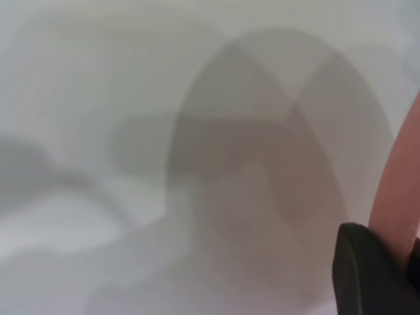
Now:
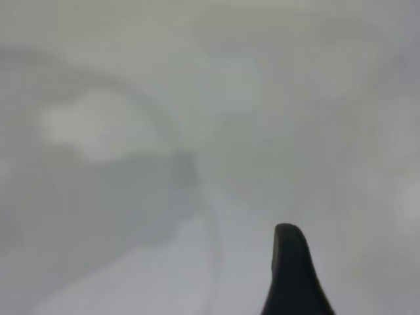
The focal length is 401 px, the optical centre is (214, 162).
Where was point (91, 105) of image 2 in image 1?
out of view
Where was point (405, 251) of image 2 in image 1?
out of view
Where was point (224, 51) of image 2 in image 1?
[191, 81]
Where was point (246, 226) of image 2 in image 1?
out of view
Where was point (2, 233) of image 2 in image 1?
out of view
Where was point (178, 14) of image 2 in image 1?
[133, 16]
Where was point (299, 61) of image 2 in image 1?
[280, 113]
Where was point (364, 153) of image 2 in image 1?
hidden
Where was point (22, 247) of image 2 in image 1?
out of view
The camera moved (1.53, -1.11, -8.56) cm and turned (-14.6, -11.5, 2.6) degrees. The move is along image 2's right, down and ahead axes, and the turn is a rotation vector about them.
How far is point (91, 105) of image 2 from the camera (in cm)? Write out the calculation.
In image 1: out of view, so can't triangulate
Estimated depth ≈ 21.3 cm
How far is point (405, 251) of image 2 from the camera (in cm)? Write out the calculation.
In image 1: out of view, so can't triangulate
Estimated depth ≈ 34.8 cm
